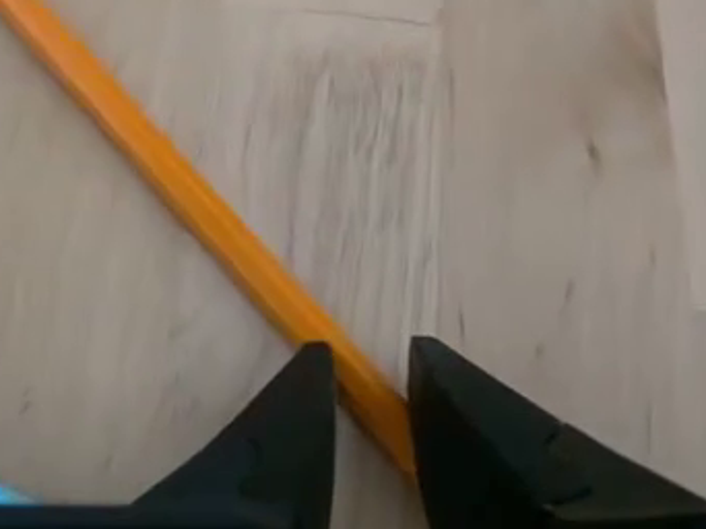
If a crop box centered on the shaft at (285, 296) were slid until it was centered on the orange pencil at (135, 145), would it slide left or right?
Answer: left
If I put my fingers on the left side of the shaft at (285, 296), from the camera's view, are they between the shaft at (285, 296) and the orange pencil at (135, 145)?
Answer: yes
